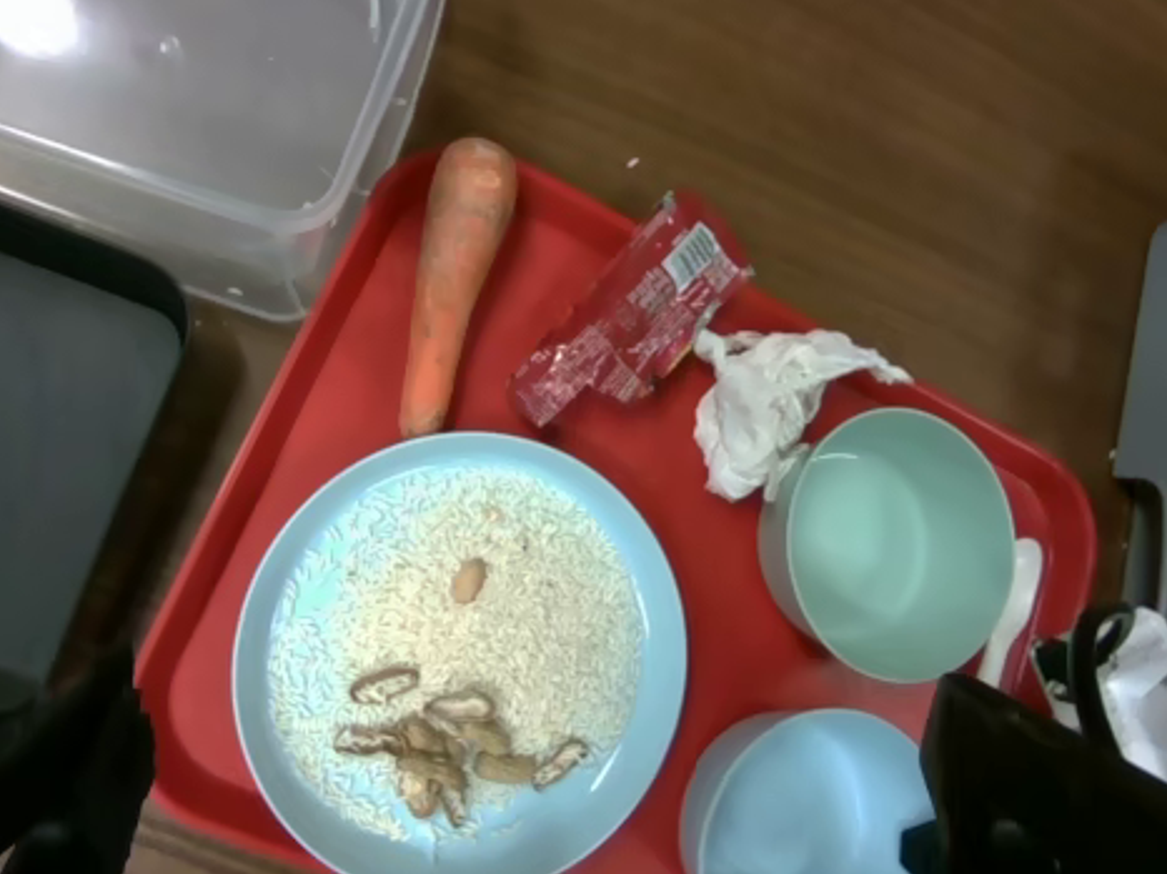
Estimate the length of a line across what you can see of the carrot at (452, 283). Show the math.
Real span ~ 12.3 cm
Edges: (419, 435), (484, 141)
Span in the image = sqrt((484 - 419)**2 + (435 - 141)**2) = 301 px
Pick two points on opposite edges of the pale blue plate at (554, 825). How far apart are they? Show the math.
Real span ~ 18.6 cm
Edges: (236, 656), (684, 656)
Span in the image = 684 - 236 = 448 px
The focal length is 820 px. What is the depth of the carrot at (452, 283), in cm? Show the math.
Depth = focal length * real span / span in the image = 820 * 12.3 / 301 = 33.5 cm
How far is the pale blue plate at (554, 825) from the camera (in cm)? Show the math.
Depth = focal length * real span / span in the image = 820 * 18.6 / 448 = 34.0 cm
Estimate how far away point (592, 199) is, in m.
0.370
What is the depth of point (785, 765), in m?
0.374
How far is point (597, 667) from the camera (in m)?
0.354
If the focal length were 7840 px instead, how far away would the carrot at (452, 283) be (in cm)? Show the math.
Depth = focal length * real span / span in the image = 7840 * 12.3 / 301 = 320.4 cm
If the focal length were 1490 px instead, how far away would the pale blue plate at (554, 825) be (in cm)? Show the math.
Depth = focal length * real span / span in the image = 1490 * 18.6 / 448 = 61.9 cm
